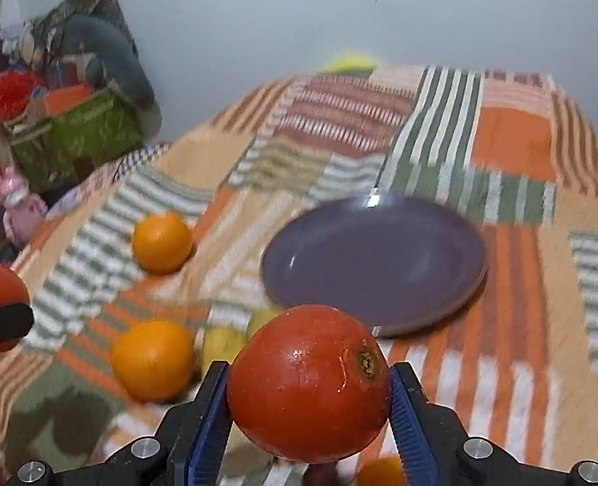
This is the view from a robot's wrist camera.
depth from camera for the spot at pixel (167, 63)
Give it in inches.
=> 58.3 inches
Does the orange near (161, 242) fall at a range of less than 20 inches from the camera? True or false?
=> true
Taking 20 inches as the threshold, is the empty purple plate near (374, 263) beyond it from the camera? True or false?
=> false
